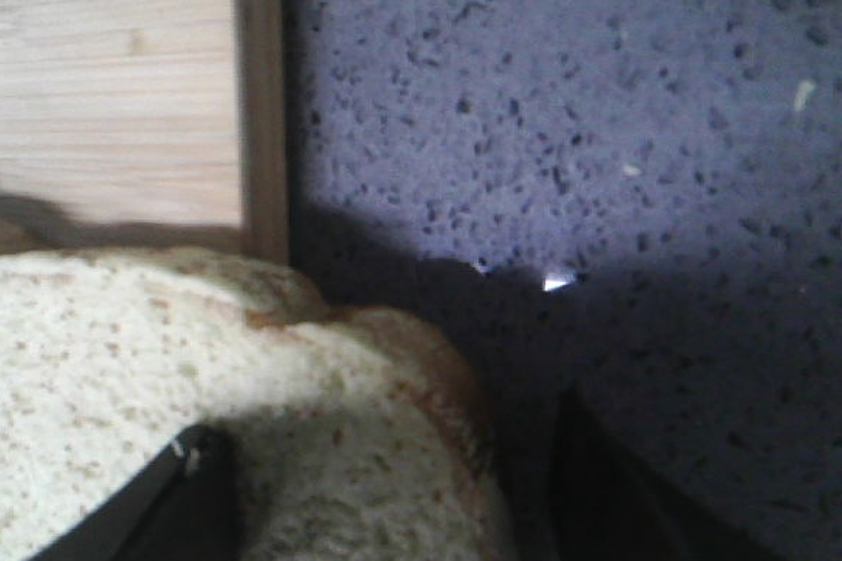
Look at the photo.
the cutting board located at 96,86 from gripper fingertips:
93 millimeters
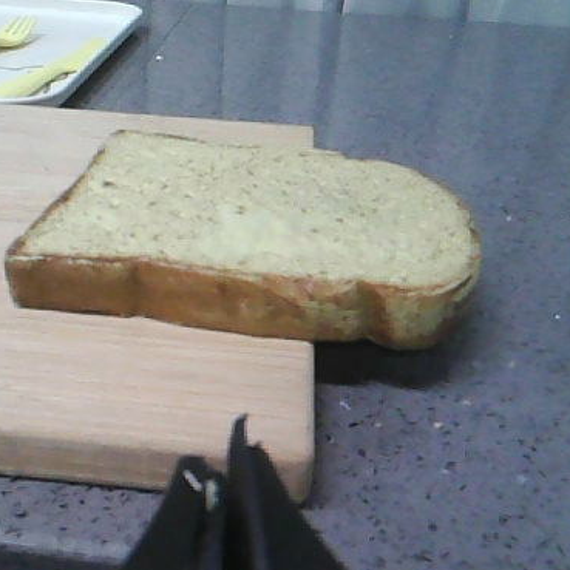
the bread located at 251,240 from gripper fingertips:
135 millimeters
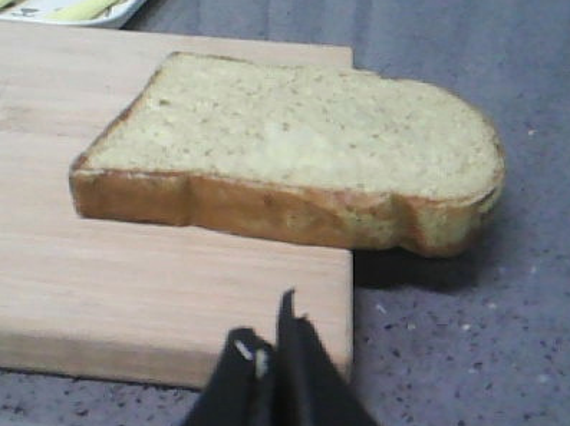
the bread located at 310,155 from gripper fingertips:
135 millimeters
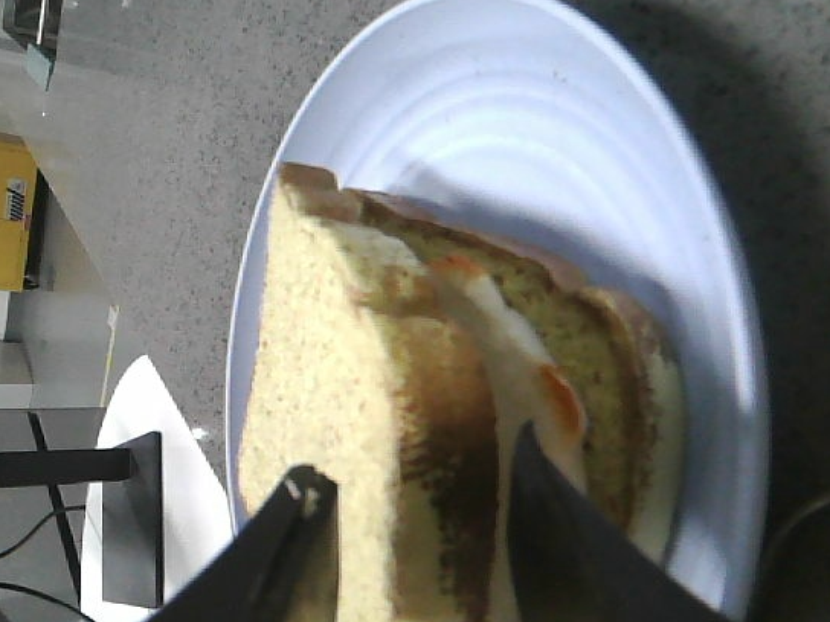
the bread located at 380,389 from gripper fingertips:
21 millimeters
